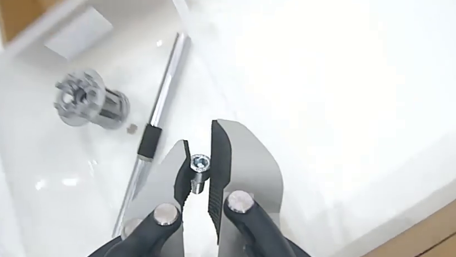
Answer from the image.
(1) What gripper opening do I need for the flanged hub at [84, 103] in inches? Return JSON.
Solution: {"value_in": 2.0}
(2) Estimate the actual length of the flanged hub at [84, 103]. [inches] Return JSON.
Solution: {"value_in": 2.8}
(3) Which one is closer up, the metal rod at [164, 97] or the small bolt at [199, 168]? Return JSON.
Solution: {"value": "small bolt"}
(4) Give an estimate of the distance between the flanged hub at [84, 103] and the small bolt at [199, 168]. [inches] Return JSON.
Solution: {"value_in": 7.4}
(5) Find the distance between the flanged hub at [84, 103] and the camera. [inches] Return JSON.
Solution: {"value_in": 10.3}
(6) What is the true 3D distance from the metal rod at [164, 97] to the worktop at [363, 30] in inches? Return JSON.
Solution: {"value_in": 8.0}
